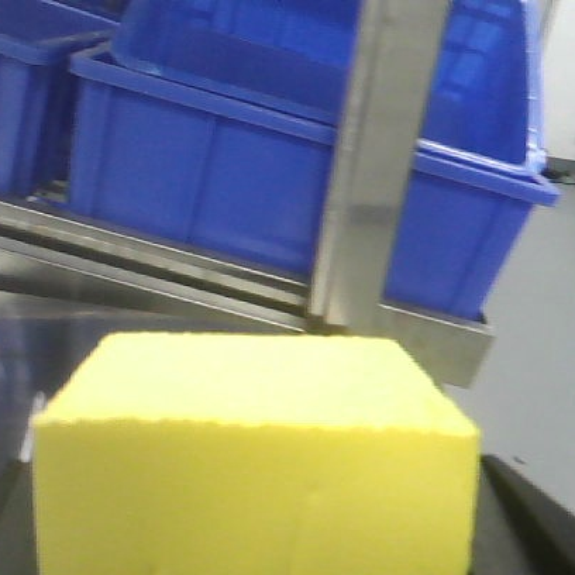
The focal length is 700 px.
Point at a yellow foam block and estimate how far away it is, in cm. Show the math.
Position in the image: (251, 523)
Endpoints: (34, 504), (475, 504)
Size in pixels = 475 - 34 = 441 px
Real size ≈ 5.1 cm
Depth = focal length · real size / size in pixels = 700 · 5.1 / 441 = 8.1 cm
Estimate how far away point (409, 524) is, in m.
0.08
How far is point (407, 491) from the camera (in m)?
0.08
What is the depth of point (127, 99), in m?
0.66
